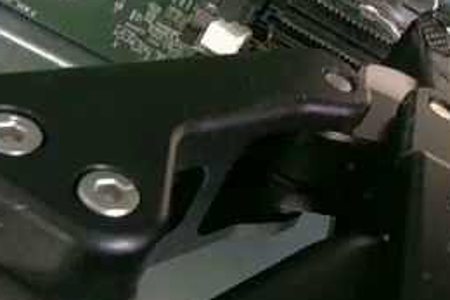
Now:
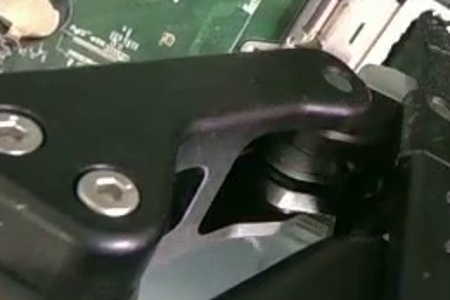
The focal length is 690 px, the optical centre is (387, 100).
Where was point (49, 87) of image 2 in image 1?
on the gripper
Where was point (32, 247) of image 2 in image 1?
on the gripper
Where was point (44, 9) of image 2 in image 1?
out of view
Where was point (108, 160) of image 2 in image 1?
on the gripper
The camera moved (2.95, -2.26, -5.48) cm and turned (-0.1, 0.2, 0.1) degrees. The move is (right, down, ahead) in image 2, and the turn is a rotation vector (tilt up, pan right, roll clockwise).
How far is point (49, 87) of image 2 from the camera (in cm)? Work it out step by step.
Same point in image 1: it moves with the camera, so can't triangulate
Estimated depth ≈ 7.8 cm
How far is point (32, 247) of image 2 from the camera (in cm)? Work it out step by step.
Same point in image 1: it moves with the camera, so can't triangulate
Estimated depth ≈ 6.5 cm
